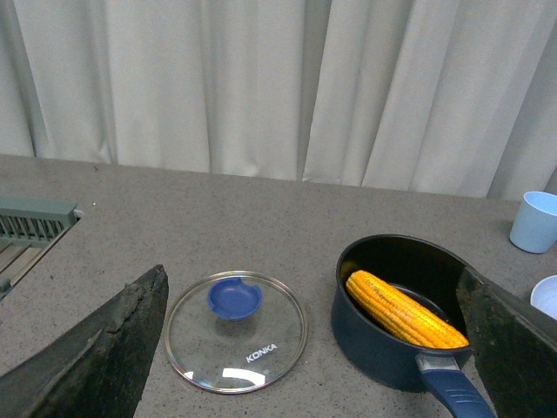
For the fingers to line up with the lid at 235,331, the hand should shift 60 mm left.
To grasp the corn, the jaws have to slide right.
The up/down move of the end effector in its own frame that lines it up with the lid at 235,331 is 258 mm down.
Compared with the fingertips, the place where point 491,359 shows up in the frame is lower.
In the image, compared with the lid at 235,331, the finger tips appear higher.
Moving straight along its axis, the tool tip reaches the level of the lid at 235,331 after 208 mm.
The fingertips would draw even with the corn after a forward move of 189 mm.
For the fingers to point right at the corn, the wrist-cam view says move down.
